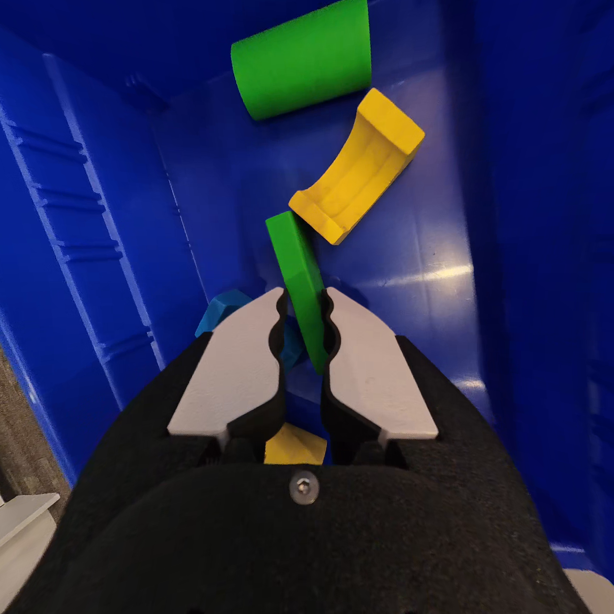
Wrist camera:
Q1. Camera-to-flat green block at column 297, row 279 range? Measure in inches. Tell me briefly.
A1. Roughly 5.4 inches.

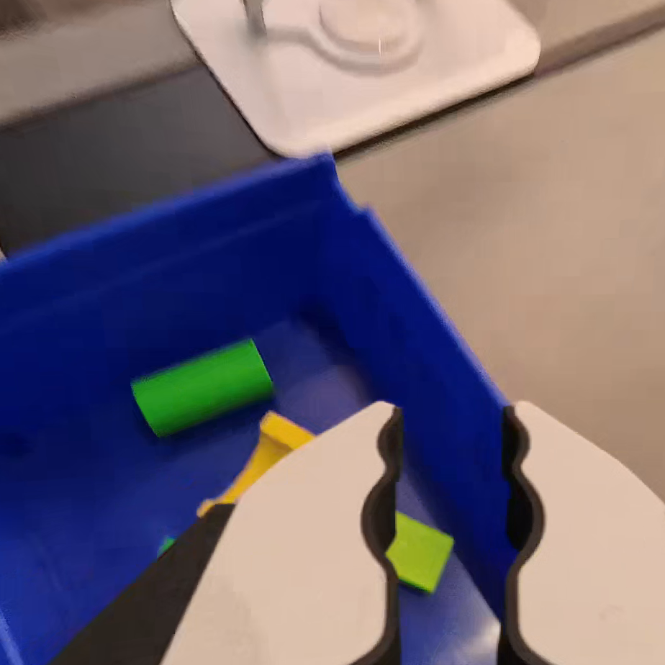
Q2. Camera-to-smooth blue bins at column 80, row 278 range? Measure in inches. Tell me briefly.
A2. Roughly 10.7 inches.

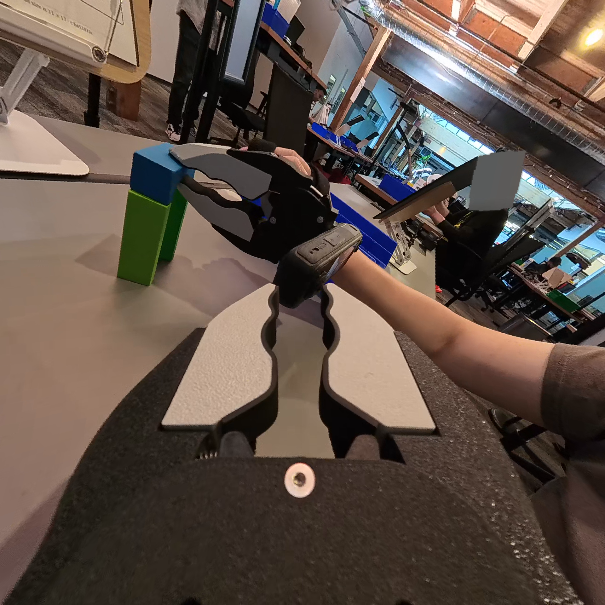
Q3. Camera-to-grey table at column 65, row 311 range? Measure in inches. Tell me briefly.
A3. Roughly 7.9 inches.

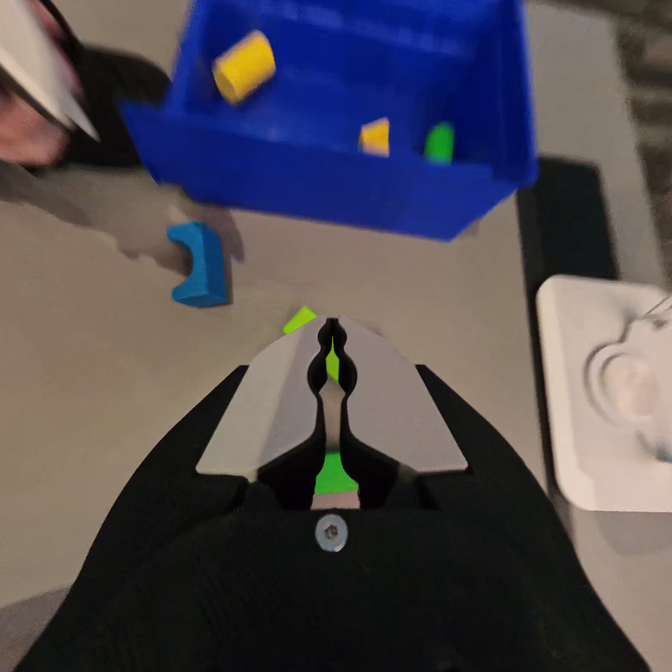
Q4. Camera-to-yellow cylinder at column 243, row 65 range? Measure in inches. Tell me briefly.
A4. Roughly 11.1 inches.

